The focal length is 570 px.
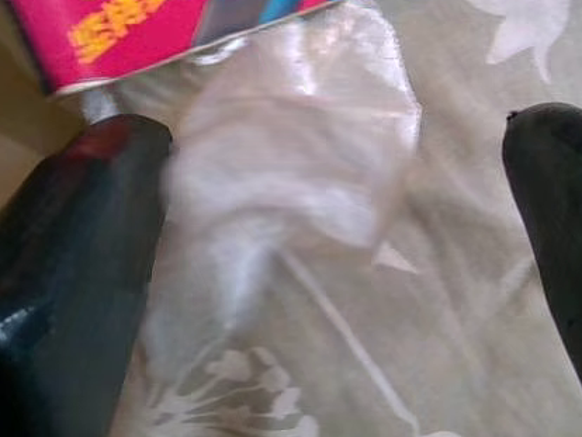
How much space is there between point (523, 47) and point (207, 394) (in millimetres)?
125

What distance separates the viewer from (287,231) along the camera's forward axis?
0.439 ft

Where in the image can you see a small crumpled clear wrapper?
(297, 145)

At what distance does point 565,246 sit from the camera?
79mm

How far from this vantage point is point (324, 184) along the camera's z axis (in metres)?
0.13

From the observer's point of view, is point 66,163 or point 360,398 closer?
point 66,163

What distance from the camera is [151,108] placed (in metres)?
0.12

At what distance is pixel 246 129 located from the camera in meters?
0.12

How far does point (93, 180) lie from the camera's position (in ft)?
0.24

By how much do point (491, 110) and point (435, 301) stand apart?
0.176 ft

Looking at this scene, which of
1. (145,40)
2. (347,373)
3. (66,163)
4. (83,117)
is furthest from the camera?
(347,373)

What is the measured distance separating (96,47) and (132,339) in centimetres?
5.5

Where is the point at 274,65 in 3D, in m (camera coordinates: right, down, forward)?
(-0.003, -0.032, 0.116)

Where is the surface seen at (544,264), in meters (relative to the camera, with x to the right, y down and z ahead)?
(0.040, 0.007, 0.088)

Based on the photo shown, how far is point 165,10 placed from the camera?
0.351 ft

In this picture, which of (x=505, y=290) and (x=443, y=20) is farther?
(x=505, y=290)

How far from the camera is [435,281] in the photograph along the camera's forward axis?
0.501ft
